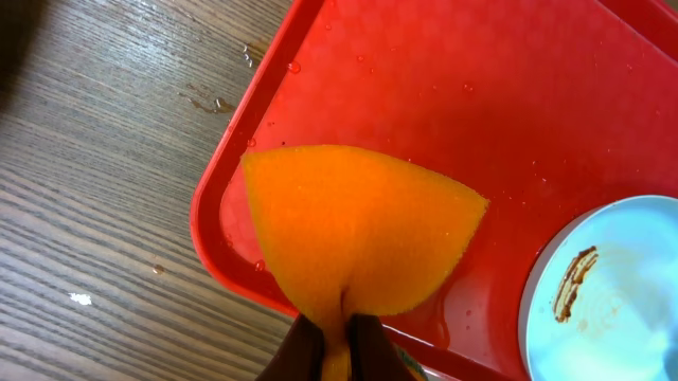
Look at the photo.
**Question:** Tell me the distance from the viewpoint to point (42, 312).
**Answer:** Its depth is about 197 millimetres.

**Question:** How far is point (611, 163) from me, looking through this camera?
**Answer:** Close to 259 millimetres.

**Question:** How far off is point (233, 52) from whoever took this picture?
**Answer:** I'd say 205 millimetres.

**Question:** Camera distance of point (174, 196)?
**Answer:** It's about 205 millimetres away.

**Question:** the depth at point (543, 59)?
**Answer:** Its depth is about 241 millimetres.

**Question:** Is point (51, 58) less than 400 millimetres away from where the picture was taken? Reply YES or NO.
**Answer:** YES

